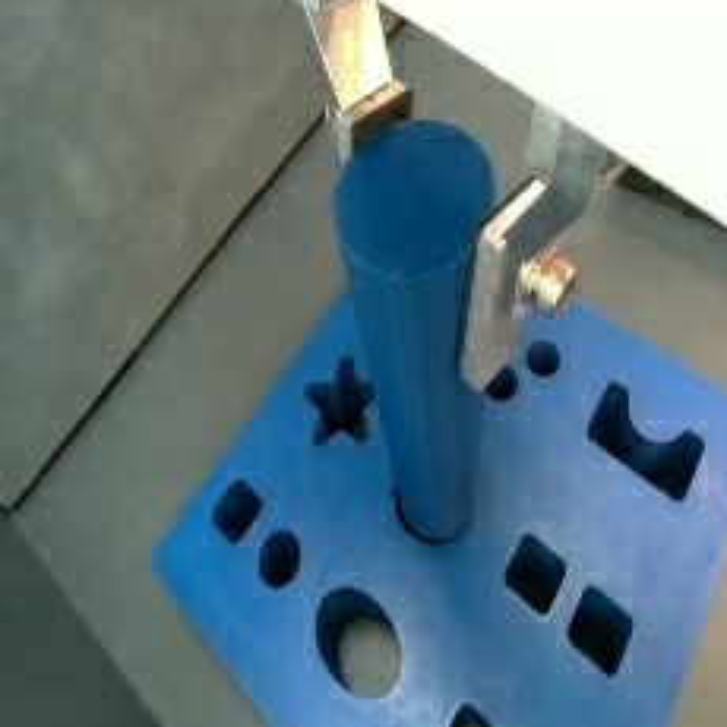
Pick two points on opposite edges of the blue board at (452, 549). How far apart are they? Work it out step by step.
Real size ≈ 24.2 cm
Edge pixels: (215, 467), (696, 633)
Apparent size = √((696 - 215)² + (633 - 467)²) = 509 px
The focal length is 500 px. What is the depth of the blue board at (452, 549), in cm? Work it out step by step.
Distance from the camera = focal length · real size / apparent size = 500 · 24.2 / 509 = 23.8 cm
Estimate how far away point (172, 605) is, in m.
0.298
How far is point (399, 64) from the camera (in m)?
0.477
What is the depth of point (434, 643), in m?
0.223
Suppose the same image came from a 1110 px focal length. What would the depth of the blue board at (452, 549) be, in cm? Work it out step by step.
Distance from the camera = focal length · real size / apparent size = 1110 · 24.2 / 509 = 52.8 cm
